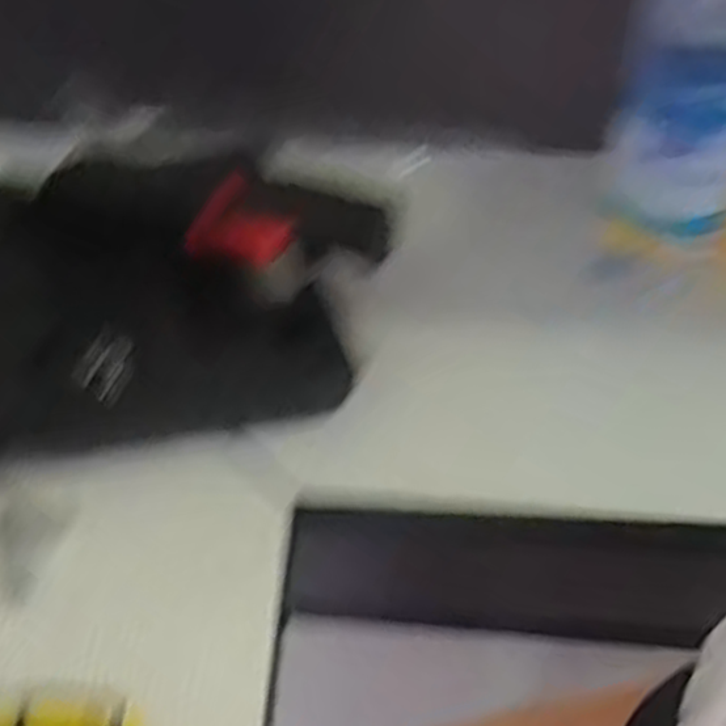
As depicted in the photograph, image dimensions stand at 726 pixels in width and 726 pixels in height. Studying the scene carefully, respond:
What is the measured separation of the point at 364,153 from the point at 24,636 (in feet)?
1.30

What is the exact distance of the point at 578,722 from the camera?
0.33m

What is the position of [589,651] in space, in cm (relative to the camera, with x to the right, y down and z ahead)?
(13.0, 16.9, 58.5)

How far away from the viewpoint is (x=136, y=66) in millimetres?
702

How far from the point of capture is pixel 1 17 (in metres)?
0.70

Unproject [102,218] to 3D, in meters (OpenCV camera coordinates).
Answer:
(-0.136, -0.073, 0.530)

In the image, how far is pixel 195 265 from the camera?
0.52 metres

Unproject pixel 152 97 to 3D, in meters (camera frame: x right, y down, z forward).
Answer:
(-0.146, -0.177, 0.716)

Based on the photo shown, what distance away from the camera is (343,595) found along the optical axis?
1.850ft

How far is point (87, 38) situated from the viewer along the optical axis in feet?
2.29

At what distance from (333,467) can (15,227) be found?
0.23m

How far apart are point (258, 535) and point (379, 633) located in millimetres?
166

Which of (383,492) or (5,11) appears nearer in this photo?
(383,492)

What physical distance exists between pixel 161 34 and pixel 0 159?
14.2 cm

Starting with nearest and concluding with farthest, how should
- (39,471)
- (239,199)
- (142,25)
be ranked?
(39,471), (239,199), (142,25)

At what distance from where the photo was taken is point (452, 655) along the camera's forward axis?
1.903 feet

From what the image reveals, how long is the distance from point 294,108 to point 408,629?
1.125 ft

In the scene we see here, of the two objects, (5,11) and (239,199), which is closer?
(239,199)

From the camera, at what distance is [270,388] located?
497 millimetres

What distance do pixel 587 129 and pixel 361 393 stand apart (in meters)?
0.24

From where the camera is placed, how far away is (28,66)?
0.72 meters

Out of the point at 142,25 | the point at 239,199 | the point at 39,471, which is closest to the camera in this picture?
the point at 39,471
